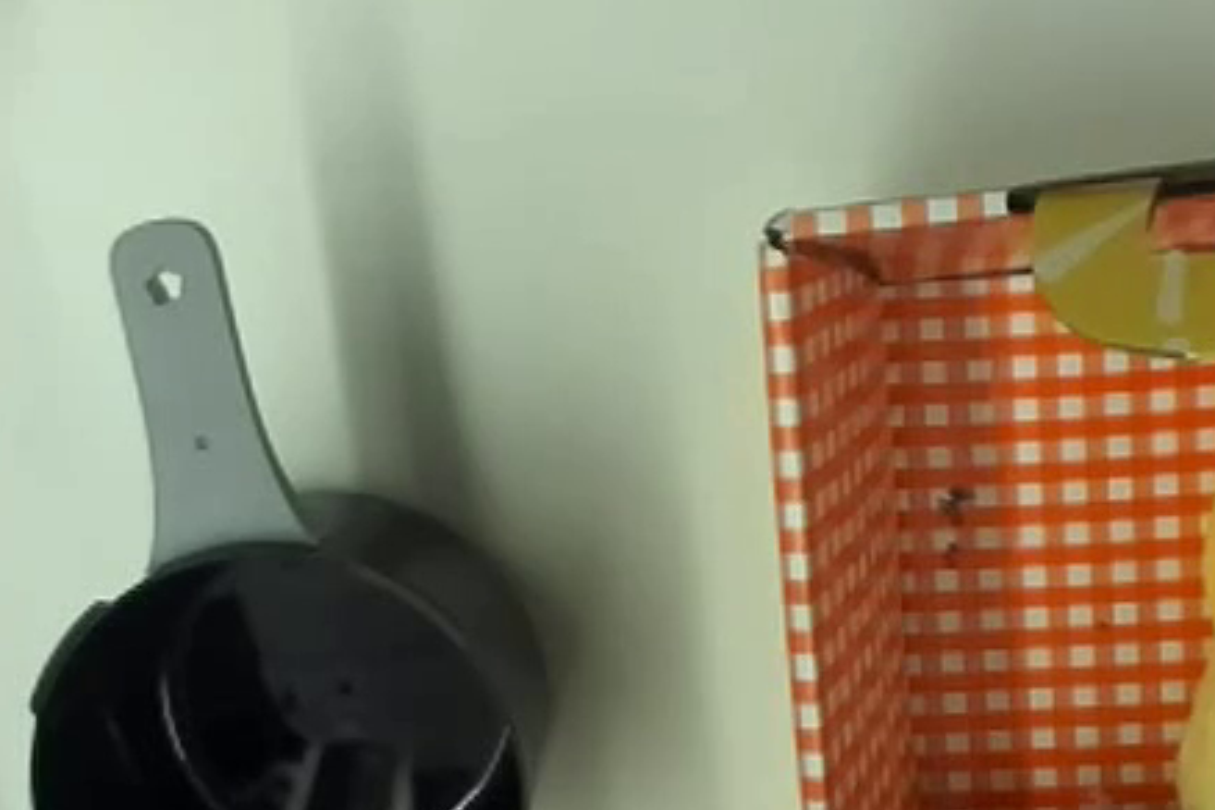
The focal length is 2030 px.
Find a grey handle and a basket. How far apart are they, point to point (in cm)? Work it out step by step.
Grey handle: at (220, 486), depth ≈ 45.2 cm
Basket: at (997, 450), depth ≈ 49.5 cm
Gap in the image plane ≈ 18.2 cm
Depth gap = 49.5 − 45.2 = 4.3 cm
Distance = √(gap in the image plane² + depth gap²) = √(18.2² + 4.3²) = 18.7 cm
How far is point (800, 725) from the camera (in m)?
0.423
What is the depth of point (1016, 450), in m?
0.495
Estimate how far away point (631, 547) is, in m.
0.524
